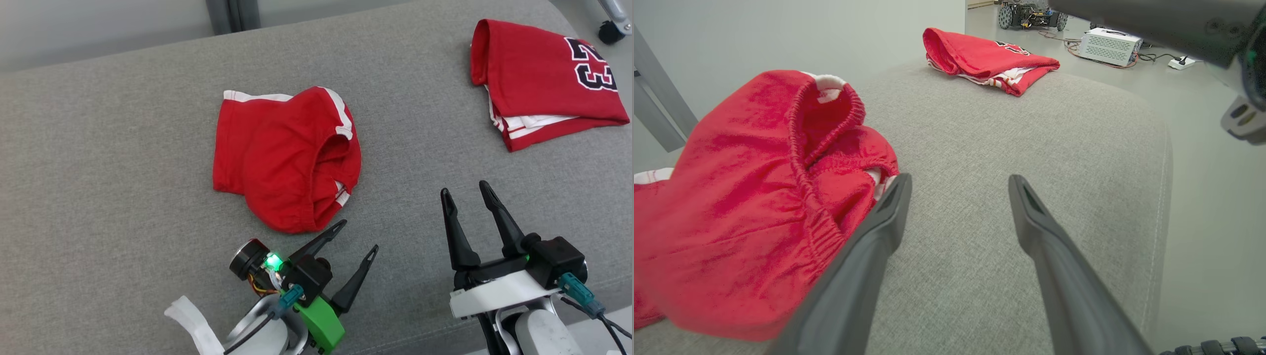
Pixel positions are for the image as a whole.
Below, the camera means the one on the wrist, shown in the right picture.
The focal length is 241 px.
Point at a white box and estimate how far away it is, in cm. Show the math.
Pixel: (1111, 46)
Endpoints: (1081, 39), (1136, 54)
Apparent size = sqrt((1136 - 1081)^2 + (54 - 39)^2) = 57 px
Real size: about 36.2 cm
Depth = focal length * real size / apparent size = 241 * 36.2 / 57 = 153.1 cm
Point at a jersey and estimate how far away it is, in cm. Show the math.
Pixel: (987, 56)
Endpoints: (923, 41), (1039, 78)
Apparent size = sqrt((1039 - 923)^2 + (78 - 41)^2) = 122 px
Real size: about 20.4 cm
Depth = focal length * real size / apparent size = 241 * 20.4 / 122 = 40.3 cm
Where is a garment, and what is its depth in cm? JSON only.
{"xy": [743, 197], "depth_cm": 13.4}
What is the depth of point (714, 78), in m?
0.479
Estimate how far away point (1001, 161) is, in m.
0.235
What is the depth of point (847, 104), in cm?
16.9
